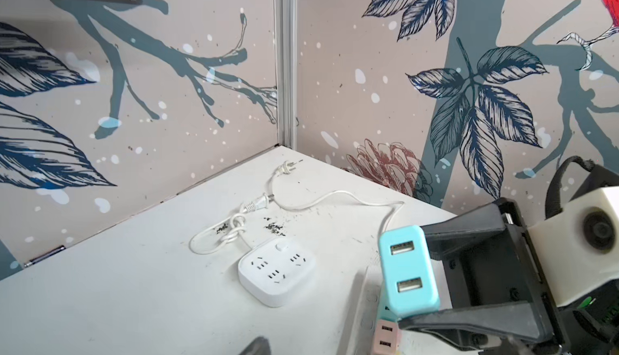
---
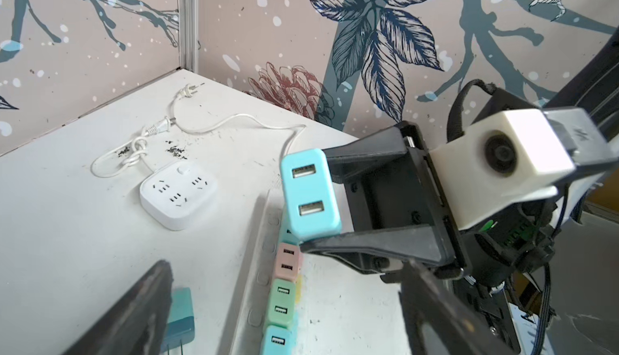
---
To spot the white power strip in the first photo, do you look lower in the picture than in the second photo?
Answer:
Yes
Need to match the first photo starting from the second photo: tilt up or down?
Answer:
Up
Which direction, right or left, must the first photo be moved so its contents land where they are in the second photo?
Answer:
Left
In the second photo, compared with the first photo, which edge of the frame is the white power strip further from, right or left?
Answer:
Right
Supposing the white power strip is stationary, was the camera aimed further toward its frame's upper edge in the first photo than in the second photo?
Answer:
Yes
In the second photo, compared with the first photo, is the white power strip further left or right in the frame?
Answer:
Left
